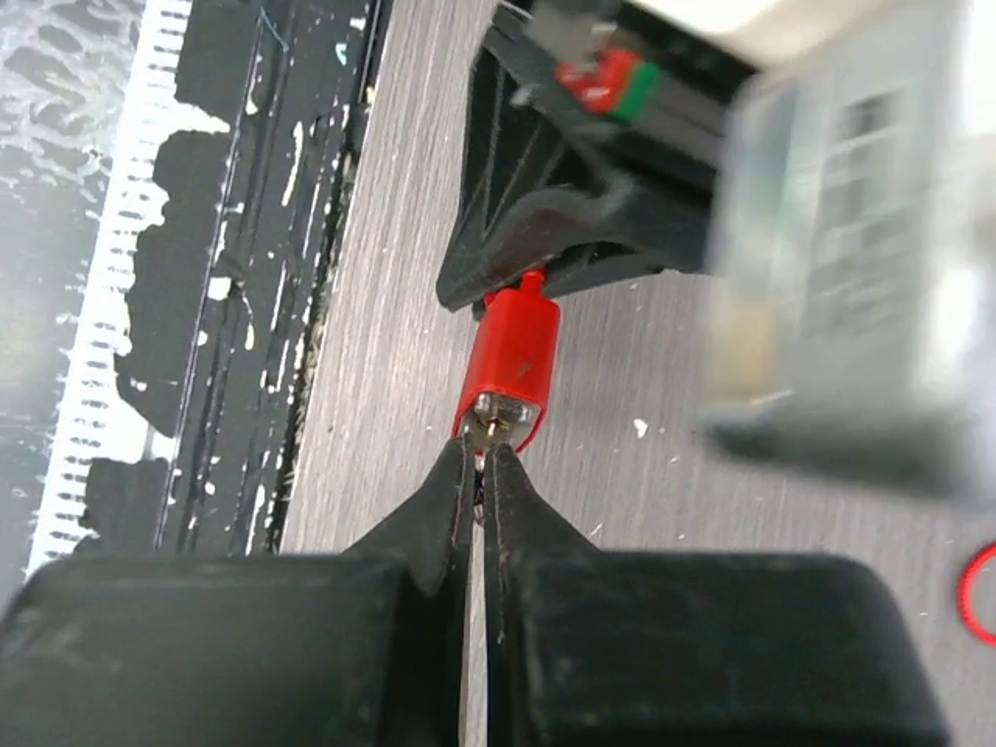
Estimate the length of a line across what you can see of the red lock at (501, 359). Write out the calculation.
Real size ≈ 2.0 cm
Edges: (472, 352), (551, 372)
Apparent size = sqrt((551 - 472)^2 + (372 - 352)^2) = 81 px
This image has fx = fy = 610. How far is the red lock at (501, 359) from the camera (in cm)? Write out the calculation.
Distance from the camera = focal length * real size / apparent size = 610 * 2.0 / 81 = 15.1 cm
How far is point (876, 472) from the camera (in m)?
0.053
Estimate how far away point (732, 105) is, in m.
0.081
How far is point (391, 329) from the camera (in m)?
0.354
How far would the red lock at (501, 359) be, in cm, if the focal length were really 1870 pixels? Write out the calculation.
Distance from the camera = focal length * real size / apparent size = 1870 * 2.0 / 81 = 46.2 cm
